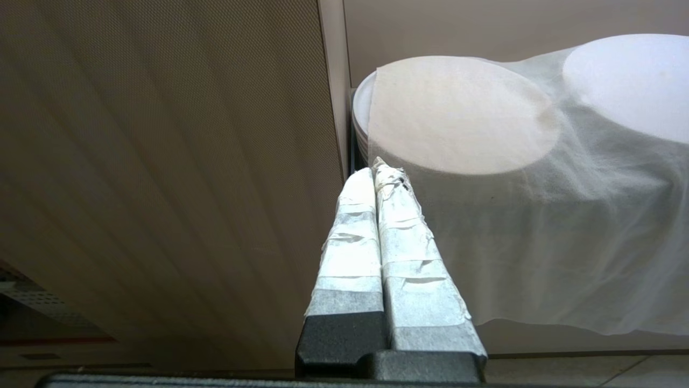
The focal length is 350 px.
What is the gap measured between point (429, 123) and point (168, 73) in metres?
0.257

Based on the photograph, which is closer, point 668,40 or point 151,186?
point 151,186

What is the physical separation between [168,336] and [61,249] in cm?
24.3

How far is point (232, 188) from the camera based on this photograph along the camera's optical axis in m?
0.310

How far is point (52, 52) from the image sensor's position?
8.67 inches

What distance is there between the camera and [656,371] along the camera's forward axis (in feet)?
2.016

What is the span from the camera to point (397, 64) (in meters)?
0.464

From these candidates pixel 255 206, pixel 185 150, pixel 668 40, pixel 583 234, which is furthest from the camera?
pixel 668 40

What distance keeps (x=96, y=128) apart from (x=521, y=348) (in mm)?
683

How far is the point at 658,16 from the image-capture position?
51.5 cm

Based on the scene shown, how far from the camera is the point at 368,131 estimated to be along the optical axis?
0.377 m

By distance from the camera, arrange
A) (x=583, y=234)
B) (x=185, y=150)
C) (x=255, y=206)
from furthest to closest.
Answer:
(x=583, y=234)
(x=255, y=206)
(x=185, y=150)

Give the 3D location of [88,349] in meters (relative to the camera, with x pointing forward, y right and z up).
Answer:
(0.649, -0.486, -0.292)

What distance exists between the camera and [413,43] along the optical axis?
1.802 feet

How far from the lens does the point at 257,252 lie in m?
0.381

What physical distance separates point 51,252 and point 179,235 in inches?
6.26

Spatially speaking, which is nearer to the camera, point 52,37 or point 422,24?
point 52,37

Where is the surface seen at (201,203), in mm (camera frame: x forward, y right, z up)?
(325, -135, -8)

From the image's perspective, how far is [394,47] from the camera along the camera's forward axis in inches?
21.83

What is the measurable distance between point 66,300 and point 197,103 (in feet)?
1.337

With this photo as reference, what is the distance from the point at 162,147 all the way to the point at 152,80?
0.060 metres

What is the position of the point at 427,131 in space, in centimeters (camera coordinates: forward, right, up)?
(37.0, 8.8, 6.9)

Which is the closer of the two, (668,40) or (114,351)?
(668,40)
